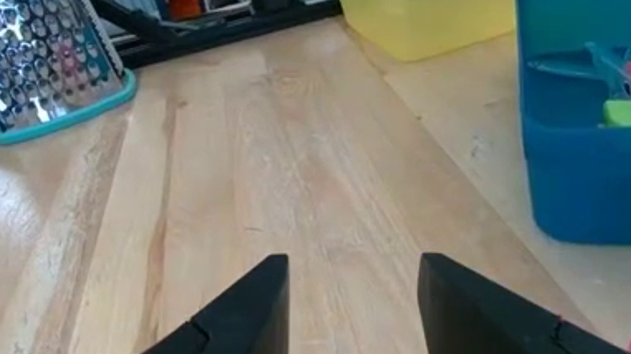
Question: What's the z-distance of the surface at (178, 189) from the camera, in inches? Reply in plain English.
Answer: The surface at (178, 189) is at a depth of 15.3 inches.

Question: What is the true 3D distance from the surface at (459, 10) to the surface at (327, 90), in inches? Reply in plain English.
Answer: The 3D distance between the surface at (459, 10) and the surface at (327, 90) comes to 5.3 inches.

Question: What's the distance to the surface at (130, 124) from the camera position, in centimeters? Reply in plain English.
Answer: From the viewpoint of this photo, the surface at (130, 124) is 51.2 centimeters away.

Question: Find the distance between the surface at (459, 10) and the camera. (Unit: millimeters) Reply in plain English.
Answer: Looking through the camera, the surface at (459, 10) is about 474 millimeters away.

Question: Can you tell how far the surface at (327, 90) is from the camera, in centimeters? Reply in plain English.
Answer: From the viewpoint of this photo, the surface at (327, 90) is 48.6 centimeters away.

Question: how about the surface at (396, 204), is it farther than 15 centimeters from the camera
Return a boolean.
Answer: True

